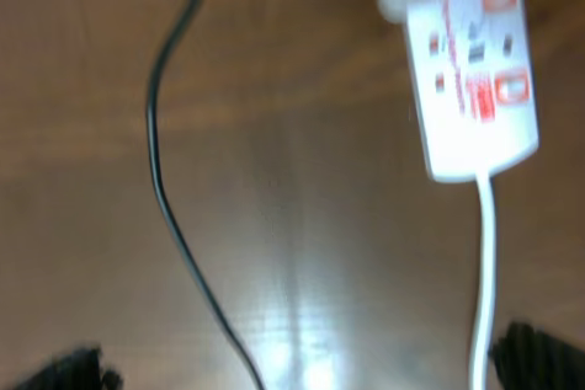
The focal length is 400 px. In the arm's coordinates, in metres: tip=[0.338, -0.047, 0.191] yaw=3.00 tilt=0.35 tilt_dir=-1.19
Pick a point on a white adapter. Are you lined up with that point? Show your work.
White adapter: at (467, 38)
Where the gripper would land: (336, 234)
Offset right in the picture ≈ 0.075 m
Offset up in the picture ≈ 0.124 m
Picture right, in the arm's axes = (cos(yaw), sin(yaw)) = (cos(3.00), sin(3.00)) = (-0.990, 0.141)
Picture up, in the arm's axes = (-sin(yaw), cos(yaw)) = (-0.141, -0.990)
Move = offset right × picture right + offset up × picture up = 0.075 × (-0.990, 0.141) + 0.124 × (-0.141, -0.990) = (-0.092, -0.112) m
Target = tip + move = (0.338, -0.047) + (-0.092, -0.112) = (0.246, -0.159) m
Distance to move = √((-0.092)² + (-0.112)²) = 0.145 m
Lined up (within 0.02 m)? 0.145 ≥ 0.02, so no
